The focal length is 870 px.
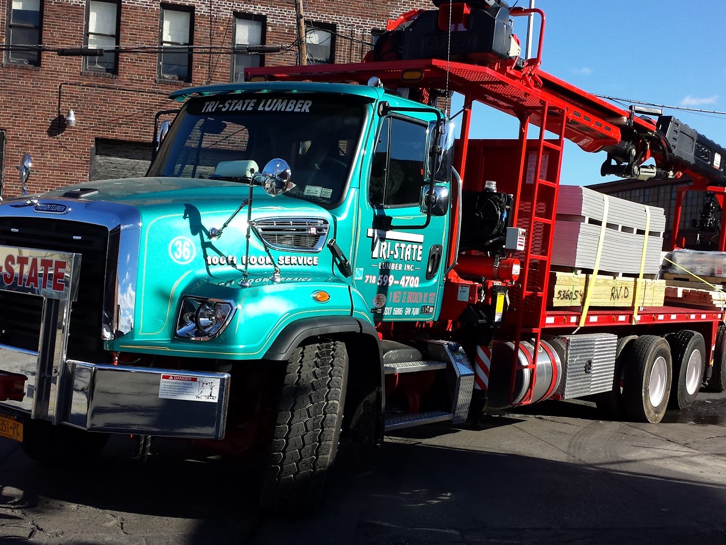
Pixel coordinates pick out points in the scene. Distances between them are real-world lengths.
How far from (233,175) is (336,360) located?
1.51 meters

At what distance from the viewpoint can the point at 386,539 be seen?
16.5 feet

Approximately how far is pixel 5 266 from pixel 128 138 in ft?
53.9

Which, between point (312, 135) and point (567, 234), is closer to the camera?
point (312, 135)

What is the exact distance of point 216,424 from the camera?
15.3 feet

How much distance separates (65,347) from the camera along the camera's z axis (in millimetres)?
4702

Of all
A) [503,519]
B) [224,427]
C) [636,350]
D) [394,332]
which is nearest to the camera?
[224,427]

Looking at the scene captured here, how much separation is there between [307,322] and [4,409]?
182 centimetres

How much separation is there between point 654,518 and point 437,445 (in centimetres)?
235

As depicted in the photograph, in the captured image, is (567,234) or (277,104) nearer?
(277,104)

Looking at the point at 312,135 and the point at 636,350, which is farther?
the point at 636,350

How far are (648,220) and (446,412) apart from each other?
14.1 feet

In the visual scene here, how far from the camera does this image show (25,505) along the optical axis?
17.5 ft

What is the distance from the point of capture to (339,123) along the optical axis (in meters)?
6.06

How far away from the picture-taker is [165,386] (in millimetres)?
4606

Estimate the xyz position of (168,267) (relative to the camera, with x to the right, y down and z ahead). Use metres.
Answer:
(-1.08, -0.03, 4.85)

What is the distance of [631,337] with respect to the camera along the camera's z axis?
9.88 meters

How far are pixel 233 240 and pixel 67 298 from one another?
99 cm

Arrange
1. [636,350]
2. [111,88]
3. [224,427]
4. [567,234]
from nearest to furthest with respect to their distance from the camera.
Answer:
[224,427]
[567,234]
[636,350]
[111,88]

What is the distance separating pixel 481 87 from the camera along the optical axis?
7118 mm

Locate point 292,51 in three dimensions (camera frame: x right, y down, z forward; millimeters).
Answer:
(-1720, -5385, 21222)

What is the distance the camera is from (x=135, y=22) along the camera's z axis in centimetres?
2063

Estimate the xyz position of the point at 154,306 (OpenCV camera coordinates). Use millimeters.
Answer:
(-1142, 184, 4784)
